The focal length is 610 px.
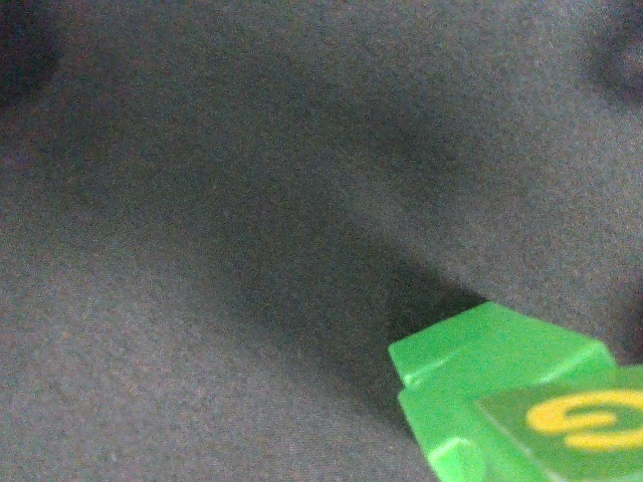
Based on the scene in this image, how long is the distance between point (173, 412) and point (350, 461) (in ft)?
0.163

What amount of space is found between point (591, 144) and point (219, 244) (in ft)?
0.337

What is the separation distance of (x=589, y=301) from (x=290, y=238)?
81 mm

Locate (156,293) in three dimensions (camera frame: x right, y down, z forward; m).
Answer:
(-0.045, 0.014, 0.167)

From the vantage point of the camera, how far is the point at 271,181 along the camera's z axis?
166 millimetres

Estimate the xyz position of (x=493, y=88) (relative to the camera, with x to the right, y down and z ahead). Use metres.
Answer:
(0.046, -0.041, 0.164)

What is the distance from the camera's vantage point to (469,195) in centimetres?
16.4

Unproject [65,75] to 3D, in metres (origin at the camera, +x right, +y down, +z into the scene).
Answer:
(-0.070, -0.045, 0.168)

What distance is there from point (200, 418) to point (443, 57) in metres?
0.117

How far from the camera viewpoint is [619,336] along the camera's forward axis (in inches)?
6.39

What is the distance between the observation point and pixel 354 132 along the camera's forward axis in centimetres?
16.5

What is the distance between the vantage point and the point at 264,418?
166mm

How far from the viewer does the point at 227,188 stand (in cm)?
16.7

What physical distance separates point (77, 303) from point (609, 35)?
159mm

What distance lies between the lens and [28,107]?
0.553ft

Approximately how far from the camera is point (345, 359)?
165 mm

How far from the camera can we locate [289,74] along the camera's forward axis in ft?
0.545

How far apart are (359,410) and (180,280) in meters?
0.060
